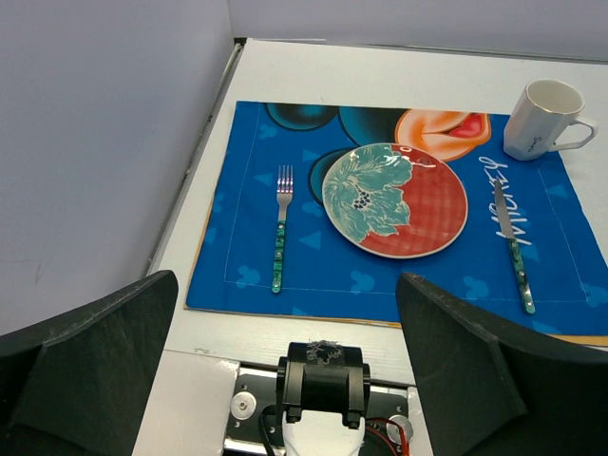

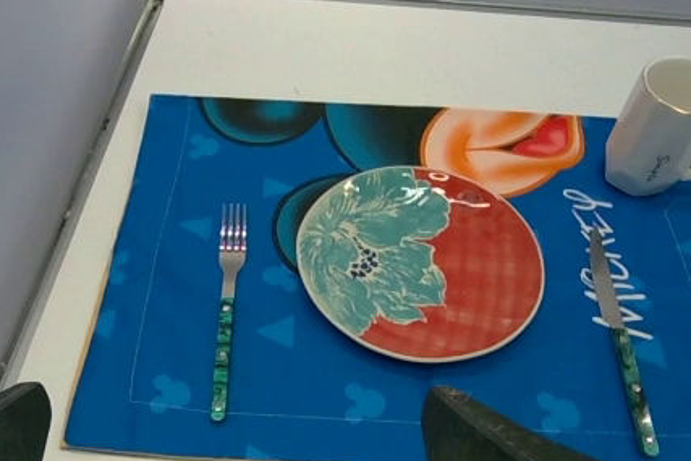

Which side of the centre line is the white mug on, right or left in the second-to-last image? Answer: right
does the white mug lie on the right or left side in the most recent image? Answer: right
